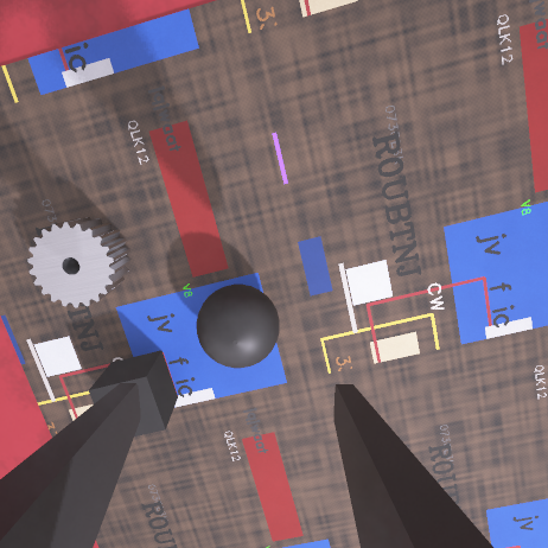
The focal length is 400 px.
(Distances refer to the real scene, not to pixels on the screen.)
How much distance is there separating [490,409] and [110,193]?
0.766 feet

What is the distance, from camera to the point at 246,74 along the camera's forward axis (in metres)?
0.184

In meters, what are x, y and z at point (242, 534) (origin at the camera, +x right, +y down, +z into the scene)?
(-0.020, 0.160, 0.246)

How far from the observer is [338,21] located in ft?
0.589

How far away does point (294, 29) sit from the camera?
18.0 centimetres

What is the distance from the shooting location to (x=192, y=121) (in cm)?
18.8

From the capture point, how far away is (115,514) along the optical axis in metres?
0.241

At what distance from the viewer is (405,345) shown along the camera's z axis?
0.716 feet

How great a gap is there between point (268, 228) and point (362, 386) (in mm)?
101

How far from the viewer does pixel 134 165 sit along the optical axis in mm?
192

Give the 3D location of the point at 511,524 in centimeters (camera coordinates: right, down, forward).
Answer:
(14.1, 14.9, 24.8)

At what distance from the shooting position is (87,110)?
185mm

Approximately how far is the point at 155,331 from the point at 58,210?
0.079 m

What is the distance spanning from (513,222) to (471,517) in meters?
0.176

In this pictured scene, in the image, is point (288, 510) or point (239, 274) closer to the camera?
point (239, 274)

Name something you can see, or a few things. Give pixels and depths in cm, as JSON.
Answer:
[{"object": "cube", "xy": [151, 388], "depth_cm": 18.9}, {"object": "ball", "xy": [237, 326], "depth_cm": 17.2}, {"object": "gear", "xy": [90, 256], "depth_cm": 17.8}]
